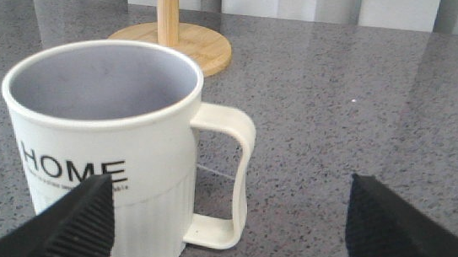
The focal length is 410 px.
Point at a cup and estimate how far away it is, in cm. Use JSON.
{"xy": [114, 108], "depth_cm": 23.3}
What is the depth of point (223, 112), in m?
0.185
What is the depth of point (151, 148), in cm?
16.4
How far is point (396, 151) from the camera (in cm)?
31.5
